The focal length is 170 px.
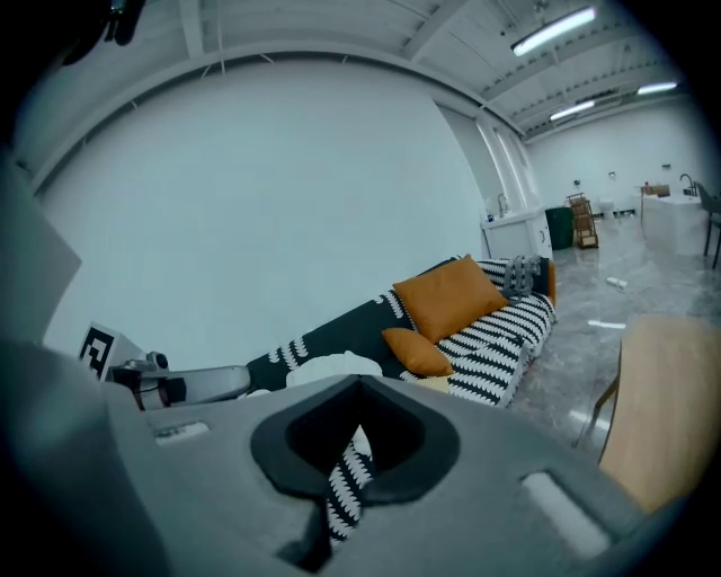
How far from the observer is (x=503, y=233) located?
1.221 metres

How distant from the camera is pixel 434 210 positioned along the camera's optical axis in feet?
3.679

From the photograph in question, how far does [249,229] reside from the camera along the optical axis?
2.227ft

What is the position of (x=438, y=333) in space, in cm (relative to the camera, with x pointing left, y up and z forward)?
(-34.9, -19.9, 73.5)

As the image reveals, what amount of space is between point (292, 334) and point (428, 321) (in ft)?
2.135

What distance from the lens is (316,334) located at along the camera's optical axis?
785 mm

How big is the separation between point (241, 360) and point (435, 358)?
0.841 metres

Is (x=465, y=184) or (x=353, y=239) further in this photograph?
(x=465, y=184)

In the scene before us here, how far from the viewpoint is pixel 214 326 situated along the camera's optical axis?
0.626m

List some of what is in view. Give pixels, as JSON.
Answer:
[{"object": "book", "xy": [434, 384]}]

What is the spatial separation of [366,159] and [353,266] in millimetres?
689

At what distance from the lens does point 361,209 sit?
897 millimetres

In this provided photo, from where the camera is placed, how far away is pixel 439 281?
2.770 feet

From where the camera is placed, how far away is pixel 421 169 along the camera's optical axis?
42.57 inches

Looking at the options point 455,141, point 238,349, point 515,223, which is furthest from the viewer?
point 455,141

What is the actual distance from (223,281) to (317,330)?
0.495 m

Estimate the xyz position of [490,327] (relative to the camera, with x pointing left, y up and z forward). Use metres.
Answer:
(-0.592, -0.174, 0.674)

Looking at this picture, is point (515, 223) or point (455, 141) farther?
point (455, 141)
